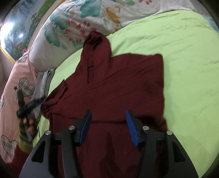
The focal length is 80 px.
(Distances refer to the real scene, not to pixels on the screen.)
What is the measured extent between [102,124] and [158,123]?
0.139 metres

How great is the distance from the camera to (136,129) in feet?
0.248

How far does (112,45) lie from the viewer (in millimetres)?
354

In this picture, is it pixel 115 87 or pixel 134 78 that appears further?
pixel 115 87

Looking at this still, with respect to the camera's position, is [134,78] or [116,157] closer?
[116,157]

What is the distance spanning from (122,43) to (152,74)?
230mm

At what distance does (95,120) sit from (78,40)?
1.655 ft

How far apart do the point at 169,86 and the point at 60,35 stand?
25.08 inches

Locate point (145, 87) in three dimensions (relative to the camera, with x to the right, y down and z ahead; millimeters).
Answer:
(82, -8, 176)

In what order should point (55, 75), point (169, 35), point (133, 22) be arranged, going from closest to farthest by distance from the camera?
point (169, 35)
point (133, 22)
point (55, 75)

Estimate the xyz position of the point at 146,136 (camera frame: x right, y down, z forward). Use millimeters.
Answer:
(35, 42, 65)

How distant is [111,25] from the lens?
1.257 ft

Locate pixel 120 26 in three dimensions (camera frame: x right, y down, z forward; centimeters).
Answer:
(6.5, -37.1, 38.3)

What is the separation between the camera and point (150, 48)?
0.775 feet

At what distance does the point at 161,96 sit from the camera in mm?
143

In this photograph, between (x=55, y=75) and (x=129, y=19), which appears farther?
(x=55, y=75)

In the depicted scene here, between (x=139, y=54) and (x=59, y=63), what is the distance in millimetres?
644

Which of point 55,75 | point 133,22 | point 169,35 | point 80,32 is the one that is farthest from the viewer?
point 55,75

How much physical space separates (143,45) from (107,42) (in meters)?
0.185

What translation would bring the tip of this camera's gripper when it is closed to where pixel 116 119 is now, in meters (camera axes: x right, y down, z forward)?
(0.016, 0.031, 0.059)

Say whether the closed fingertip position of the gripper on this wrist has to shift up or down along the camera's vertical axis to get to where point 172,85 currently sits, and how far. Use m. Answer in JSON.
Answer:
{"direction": "up", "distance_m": 0.050}

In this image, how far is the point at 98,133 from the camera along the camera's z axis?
199 millimetres

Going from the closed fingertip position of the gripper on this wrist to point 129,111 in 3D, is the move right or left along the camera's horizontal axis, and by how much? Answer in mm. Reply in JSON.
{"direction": "right", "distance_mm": 26}

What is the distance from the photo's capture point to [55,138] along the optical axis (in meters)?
0.060

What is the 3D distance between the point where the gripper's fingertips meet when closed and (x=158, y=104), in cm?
9.3

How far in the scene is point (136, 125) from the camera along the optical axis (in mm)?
82

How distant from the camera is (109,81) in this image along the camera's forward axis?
0.270 meters
